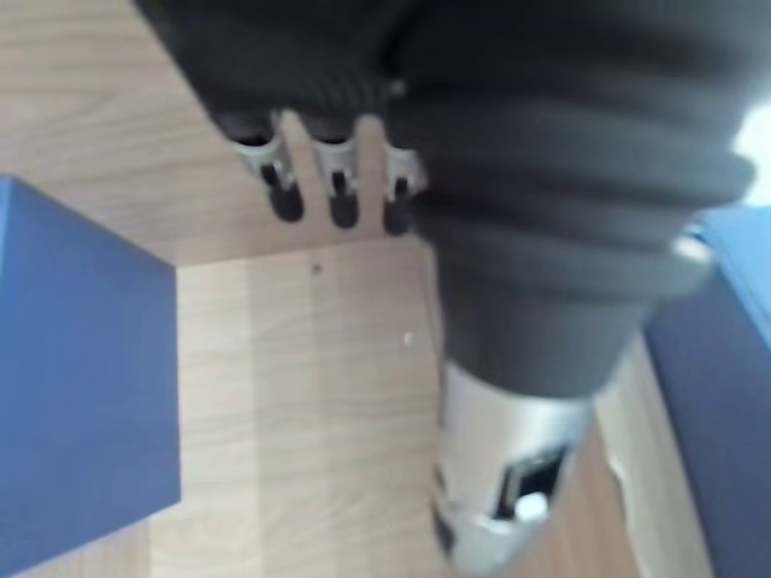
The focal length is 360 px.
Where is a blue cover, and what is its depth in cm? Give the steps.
Position in the image: (89, 428)
Opposite edges: (90, 222), (90, 540)
Size in the image = 540 - 222 = 318 px
Real size: about 26.7 cm
Depth = focal length * real size / size in the image = 360 * 26.7 / 318 = 30.2 cm
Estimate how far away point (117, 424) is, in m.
0.340
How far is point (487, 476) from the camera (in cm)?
7.8
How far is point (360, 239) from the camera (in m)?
0.469
